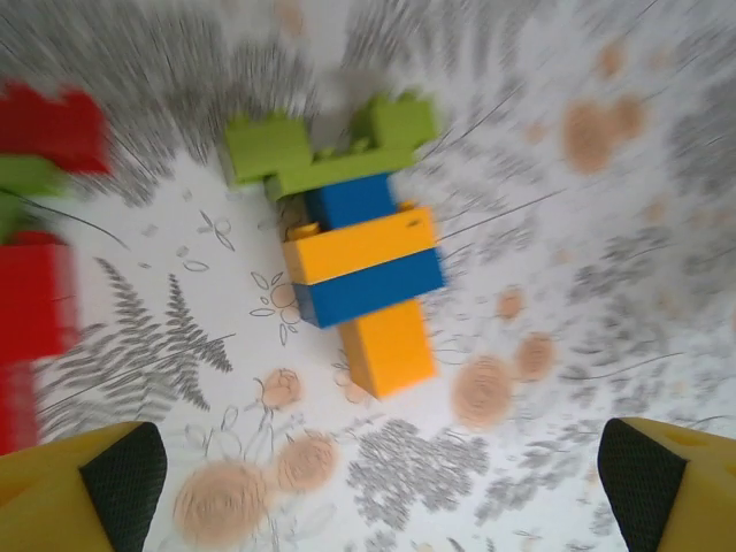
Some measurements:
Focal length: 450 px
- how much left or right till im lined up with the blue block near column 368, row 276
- 0.4 cm left or so.
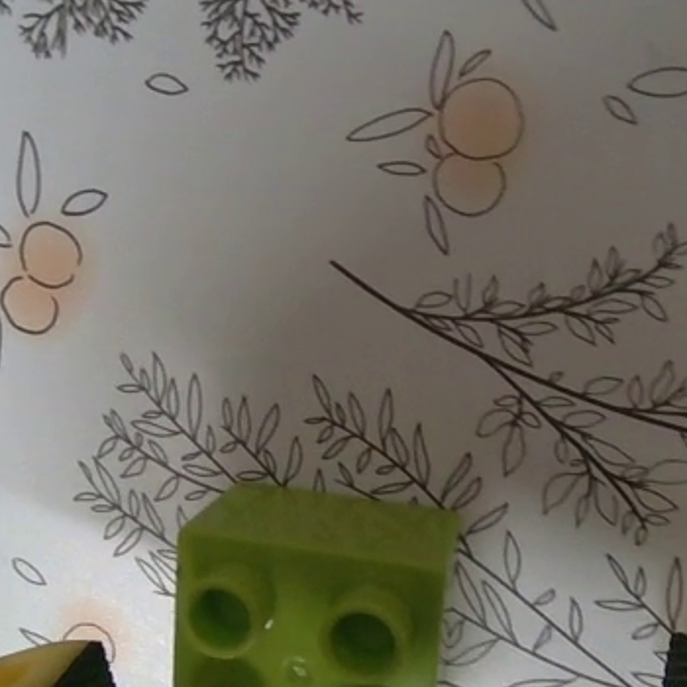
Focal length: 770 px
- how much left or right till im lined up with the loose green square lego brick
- 0.8 cm left or so.
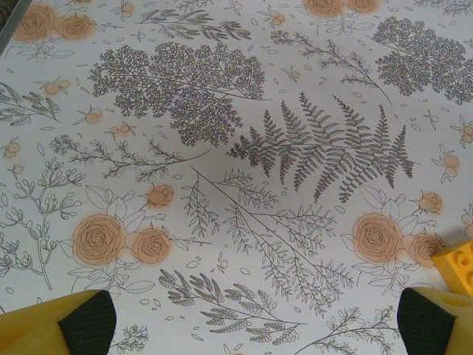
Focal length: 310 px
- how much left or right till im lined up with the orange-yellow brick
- 15.8 cm right or so.
